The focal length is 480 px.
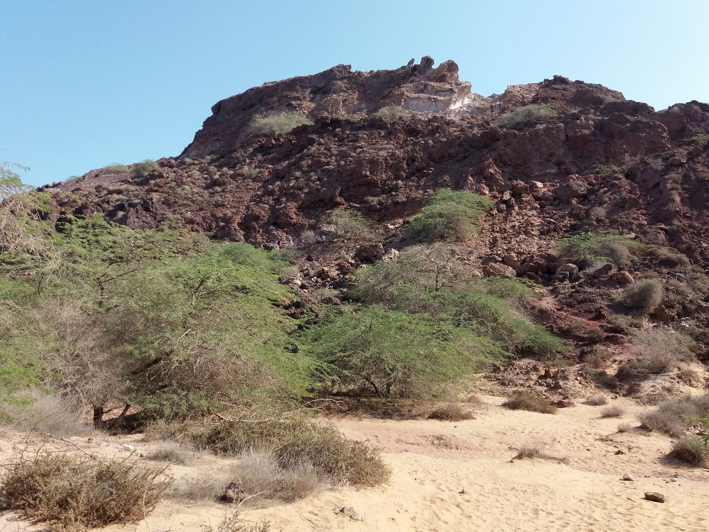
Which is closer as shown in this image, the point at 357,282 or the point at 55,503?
the point at 55,503

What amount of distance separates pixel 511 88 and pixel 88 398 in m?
35.2

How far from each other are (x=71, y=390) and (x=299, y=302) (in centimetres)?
874

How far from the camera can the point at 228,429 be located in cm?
639

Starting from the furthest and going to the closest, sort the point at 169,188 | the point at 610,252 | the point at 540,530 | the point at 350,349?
the point at 169,188 → the point at 610,252 → the point at 350,349 → the point at 540,530

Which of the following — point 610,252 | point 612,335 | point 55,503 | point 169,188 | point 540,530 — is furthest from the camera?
point 169,188

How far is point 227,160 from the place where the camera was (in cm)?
3259

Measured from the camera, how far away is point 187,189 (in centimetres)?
2869

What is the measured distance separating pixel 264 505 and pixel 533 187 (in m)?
22.8

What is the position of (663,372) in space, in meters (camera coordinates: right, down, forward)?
(7.84, 2.69, 12.24)

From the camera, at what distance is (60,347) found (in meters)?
7.22

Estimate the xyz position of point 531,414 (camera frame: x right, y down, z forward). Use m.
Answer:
(3.79, 3.16, 10.31)

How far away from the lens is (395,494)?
5.52 meters

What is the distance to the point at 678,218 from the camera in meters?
20.1

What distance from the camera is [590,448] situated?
8.24m

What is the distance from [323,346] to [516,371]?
18.7 feet

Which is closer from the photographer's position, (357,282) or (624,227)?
(357,282)

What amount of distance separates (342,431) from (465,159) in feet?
71.2

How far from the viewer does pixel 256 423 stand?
6.44 meters

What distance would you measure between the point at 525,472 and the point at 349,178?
21.6 meters

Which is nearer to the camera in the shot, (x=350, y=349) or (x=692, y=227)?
(x=350, y=349)

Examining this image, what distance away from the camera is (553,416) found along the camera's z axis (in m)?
10.2

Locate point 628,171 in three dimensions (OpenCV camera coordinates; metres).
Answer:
(13.24, -4.54, 23.33)
